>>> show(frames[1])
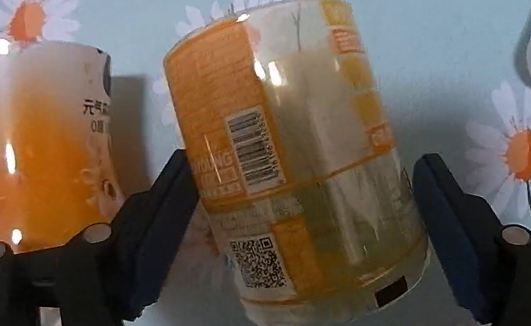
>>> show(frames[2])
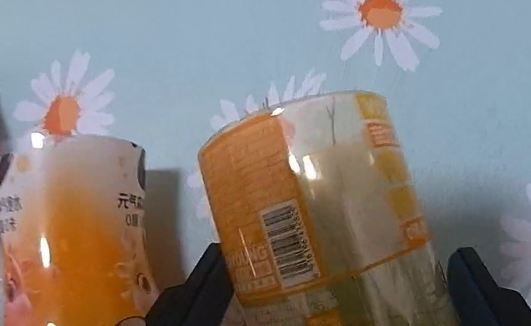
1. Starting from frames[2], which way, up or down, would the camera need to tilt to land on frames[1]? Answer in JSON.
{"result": "down"}
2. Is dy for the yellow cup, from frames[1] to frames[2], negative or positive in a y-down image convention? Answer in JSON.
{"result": "positive"}
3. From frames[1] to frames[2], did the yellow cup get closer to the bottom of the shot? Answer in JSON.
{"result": "yes"}
